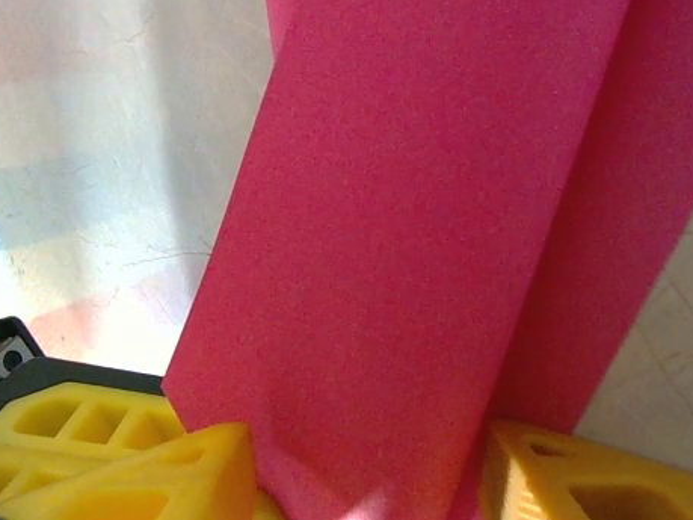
Euclidean distance the spot at pixel (476, 148) to the folded layers near (453, 139) - 0.003m
the spot at pixel (382, 156) camera range - 0.079m
the folded layers near (453, 139) range from camera - 0.073m
the spot at pixel (175, 29) camera distance - 0.123m
